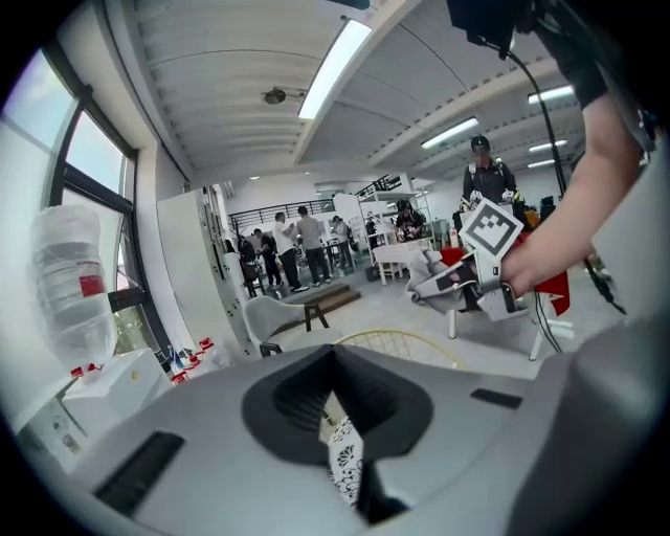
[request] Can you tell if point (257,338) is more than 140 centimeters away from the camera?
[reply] No
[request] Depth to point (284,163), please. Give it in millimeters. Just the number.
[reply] 2481
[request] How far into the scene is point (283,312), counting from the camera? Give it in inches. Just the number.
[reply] 42.4
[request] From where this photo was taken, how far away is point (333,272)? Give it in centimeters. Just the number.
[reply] 370.4
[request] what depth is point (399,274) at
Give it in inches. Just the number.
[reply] 129.1
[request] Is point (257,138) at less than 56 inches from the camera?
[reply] No
